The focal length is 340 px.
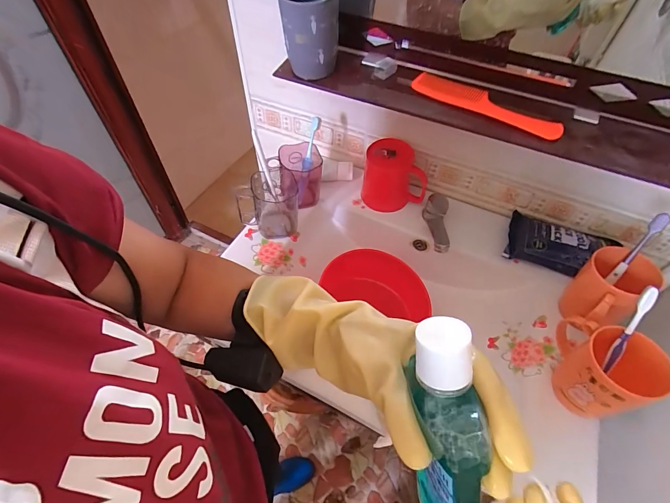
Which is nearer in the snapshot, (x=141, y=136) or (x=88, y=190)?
(x=88, y=190)

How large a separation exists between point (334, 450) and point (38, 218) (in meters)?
1.222

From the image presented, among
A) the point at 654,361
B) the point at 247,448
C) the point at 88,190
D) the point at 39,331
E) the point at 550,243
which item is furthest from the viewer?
the point at 550,243

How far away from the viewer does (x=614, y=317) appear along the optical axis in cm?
43.7

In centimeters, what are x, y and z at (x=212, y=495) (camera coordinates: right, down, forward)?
(-8.4, 16.6, 23.2)

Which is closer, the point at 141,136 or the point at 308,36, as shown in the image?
the point at 308,36

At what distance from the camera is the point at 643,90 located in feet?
1.470

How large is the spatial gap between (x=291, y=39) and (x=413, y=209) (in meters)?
0.360

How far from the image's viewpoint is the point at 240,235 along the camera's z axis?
61.6 cm

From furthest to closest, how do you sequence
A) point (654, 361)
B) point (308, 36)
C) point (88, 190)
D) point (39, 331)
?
point (308, 36) > point (654, 361) > point (88, 190) > point (39, 331)

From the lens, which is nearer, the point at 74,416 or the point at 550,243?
the point at 74,416

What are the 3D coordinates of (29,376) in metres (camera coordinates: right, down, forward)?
(-0.142, 0.058, 0.158)

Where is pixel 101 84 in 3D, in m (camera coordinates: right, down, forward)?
(-0.732, -0.523, 1.066)

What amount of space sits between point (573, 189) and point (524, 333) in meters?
0.260

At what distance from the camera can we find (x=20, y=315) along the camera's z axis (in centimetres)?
15.9

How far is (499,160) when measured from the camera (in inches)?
23.62

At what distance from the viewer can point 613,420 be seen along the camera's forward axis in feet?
1.903

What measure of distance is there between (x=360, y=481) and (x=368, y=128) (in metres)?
1.098

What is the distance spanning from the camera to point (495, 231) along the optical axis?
638mm

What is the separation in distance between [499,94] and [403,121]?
157 mm

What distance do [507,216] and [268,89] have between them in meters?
0.540

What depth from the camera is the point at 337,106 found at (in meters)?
0.647

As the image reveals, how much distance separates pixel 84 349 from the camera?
0.183 meters
